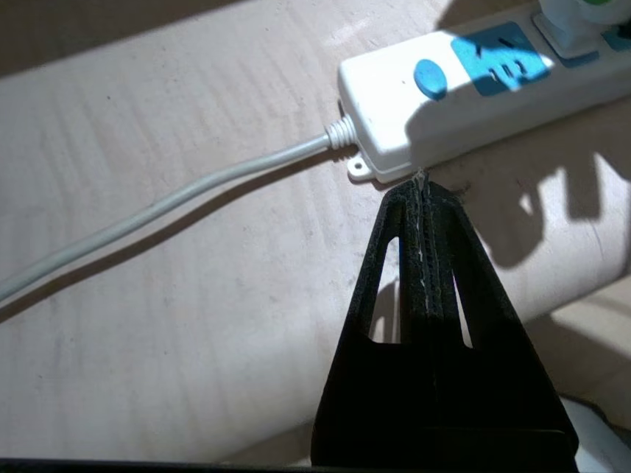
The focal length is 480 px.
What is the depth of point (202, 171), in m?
0.222
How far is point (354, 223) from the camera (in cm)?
21.3
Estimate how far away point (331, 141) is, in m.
0.216
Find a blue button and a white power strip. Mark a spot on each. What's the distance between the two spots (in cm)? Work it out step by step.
Blue button: at (430, 76), depth ≈ 18.7 cm
White power strip: at (473, 83), depth ≈ 19.0 cm
Gap in the image plane ≈ 1.7 cm
Depth gap = 19.0 - 18.7 = 0.3 cm
Total distance = √(gap in the image plane² + depth gap²) = √(1.7² + 0.3²) = 1.7 cm
